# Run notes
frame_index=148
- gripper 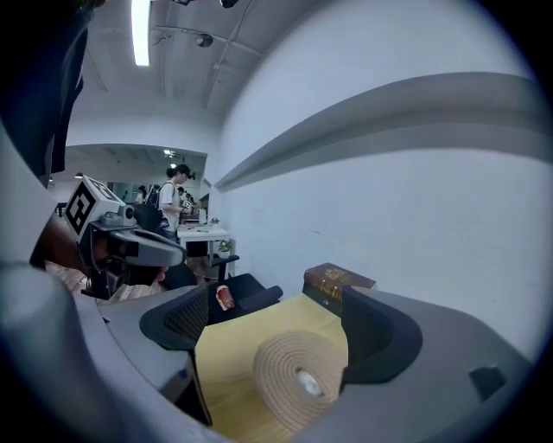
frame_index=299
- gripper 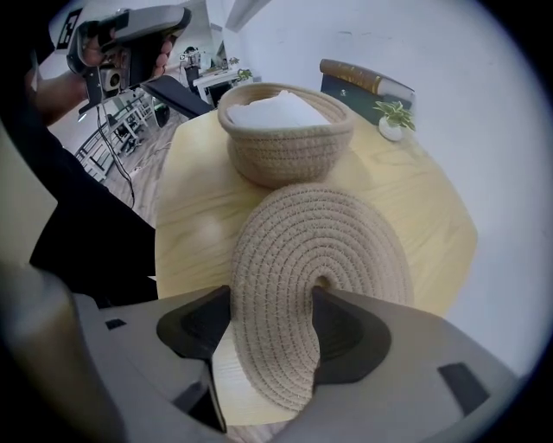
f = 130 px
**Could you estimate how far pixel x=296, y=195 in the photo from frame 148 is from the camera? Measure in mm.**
734

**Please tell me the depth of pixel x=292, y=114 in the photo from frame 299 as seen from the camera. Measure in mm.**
118

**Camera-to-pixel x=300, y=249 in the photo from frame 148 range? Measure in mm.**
705

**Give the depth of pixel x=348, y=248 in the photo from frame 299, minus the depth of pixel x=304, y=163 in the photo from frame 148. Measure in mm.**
-590

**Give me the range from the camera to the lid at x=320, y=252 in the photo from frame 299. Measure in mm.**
99

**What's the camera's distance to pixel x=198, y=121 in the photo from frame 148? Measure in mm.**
1858

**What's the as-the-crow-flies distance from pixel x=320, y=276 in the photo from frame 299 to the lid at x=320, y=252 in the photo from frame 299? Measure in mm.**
19

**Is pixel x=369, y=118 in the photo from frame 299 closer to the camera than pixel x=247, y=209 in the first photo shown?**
yes

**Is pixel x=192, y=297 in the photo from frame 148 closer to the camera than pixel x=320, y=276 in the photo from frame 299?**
yes

